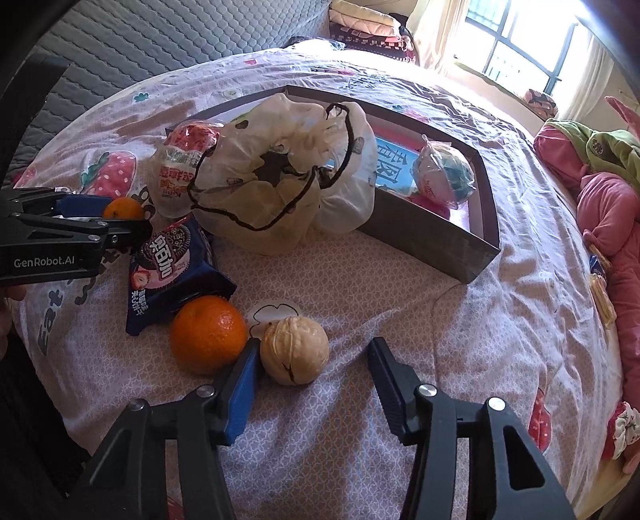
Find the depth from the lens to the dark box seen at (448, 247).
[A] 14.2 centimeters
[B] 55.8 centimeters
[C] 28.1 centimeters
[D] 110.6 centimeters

A

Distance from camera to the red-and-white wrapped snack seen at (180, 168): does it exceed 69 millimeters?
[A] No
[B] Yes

B

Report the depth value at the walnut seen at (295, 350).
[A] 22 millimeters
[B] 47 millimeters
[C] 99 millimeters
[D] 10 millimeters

C

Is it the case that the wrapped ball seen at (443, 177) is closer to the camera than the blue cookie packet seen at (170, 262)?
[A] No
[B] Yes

A

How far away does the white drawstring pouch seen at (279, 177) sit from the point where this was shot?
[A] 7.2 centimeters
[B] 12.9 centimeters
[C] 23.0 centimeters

B

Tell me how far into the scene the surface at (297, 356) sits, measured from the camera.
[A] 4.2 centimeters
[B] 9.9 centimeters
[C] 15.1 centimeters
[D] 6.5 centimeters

B

